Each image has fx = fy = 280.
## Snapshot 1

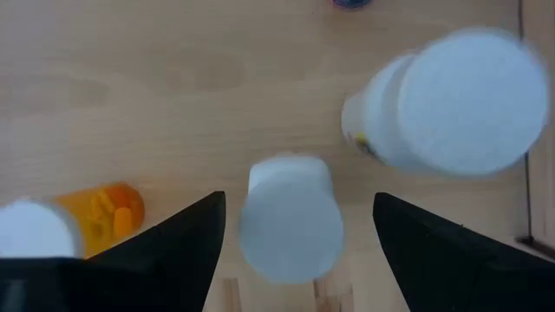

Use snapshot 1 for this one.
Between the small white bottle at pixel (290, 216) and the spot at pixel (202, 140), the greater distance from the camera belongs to the spot at pixel (202, 140).
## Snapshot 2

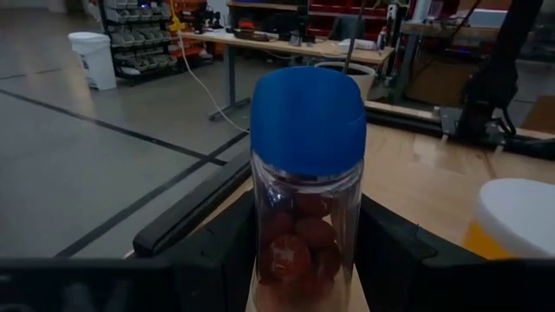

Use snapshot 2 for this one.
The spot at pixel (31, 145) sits 223 centimetres from the camera.
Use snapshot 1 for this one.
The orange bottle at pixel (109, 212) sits 16 centimetres from the camera.
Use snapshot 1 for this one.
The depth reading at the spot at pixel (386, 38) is 17 centimetres.
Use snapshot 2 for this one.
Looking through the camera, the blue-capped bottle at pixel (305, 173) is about 8 centimetres away.
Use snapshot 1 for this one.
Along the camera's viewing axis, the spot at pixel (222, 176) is 19 centimetres out.
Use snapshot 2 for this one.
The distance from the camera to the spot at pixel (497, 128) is 63 centimetres.
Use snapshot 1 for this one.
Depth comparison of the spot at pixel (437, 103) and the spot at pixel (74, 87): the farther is the spot at pixel (74, 87).
